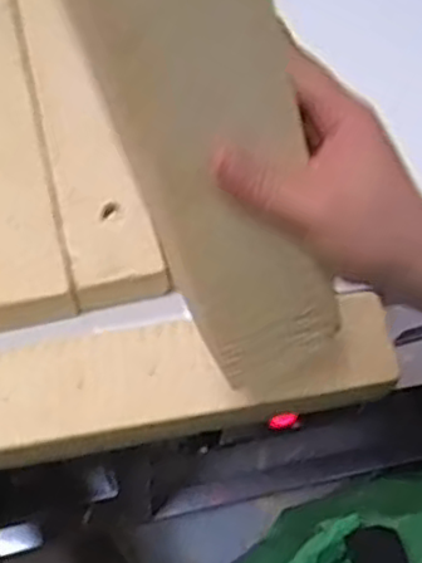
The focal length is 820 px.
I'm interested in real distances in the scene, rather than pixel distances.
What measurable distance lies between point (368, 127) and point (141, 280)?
0.286 m

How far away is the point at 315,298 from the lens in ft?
1.542

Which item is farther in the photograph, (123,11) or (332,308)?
(332,308)

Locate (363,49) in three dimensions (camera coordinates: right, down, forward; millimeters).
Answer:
(178, -270, 1032)

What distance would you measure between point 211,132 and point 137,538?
1161mm

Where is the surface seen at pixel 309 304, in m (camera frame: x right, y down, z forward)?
(0.055, 0.014, 0.471)

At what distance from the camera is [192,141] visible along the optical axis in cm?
37.5

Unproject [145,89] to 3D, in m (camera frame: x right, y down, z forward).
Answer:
(-0.028, -0.080, 0.360)

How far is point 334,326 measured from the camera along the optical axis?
0.489 metres

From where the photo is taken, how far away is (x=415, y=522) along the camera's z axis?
49.0 cm

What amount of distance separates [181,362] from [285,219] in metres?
0.226

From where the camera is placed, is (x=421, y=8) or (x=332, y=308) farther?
(x=421, y=8)

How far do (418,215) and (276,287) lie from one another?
0.264ft

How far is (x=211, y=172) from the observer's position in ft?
1.272

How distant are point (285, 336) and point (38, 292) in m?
0.234

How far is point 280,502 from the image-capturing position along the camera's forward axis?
1.439 meters

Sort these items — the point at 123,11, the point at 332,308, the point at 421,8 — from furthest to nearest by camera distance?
the point at 421,8 → the point at 332,308 → the point at 123,11

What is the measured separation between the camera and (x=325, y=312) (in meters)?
0.479

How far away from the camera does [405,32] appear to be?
1025 mm

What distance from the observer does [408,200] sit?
42.0cm

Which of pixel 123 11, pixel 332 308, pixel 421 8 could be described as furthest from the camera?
pixel 421 8

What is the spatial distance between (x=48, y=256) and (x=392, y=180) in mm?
313
